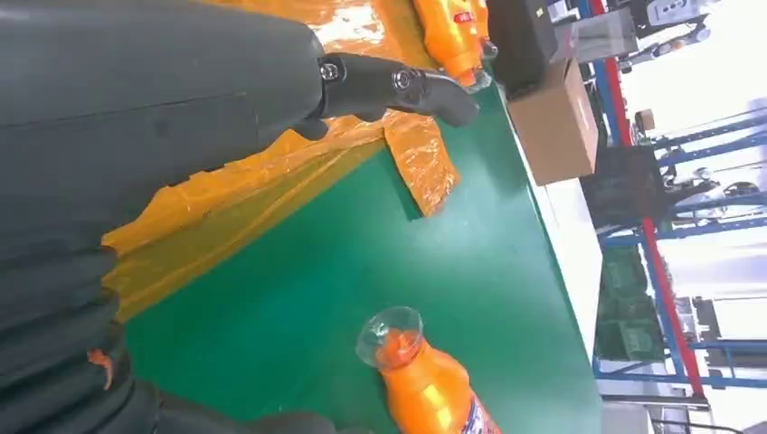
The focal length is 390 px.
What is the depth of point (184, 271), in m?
0.237
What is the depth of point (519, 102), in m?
0.789
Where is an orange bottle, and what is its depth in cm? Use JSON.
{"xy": [449, 18], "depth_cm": 52.0}
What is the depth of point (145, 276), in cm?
21.9
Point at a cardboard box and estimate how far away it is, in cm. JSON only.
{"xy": [552, 115], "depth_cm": 77.8}
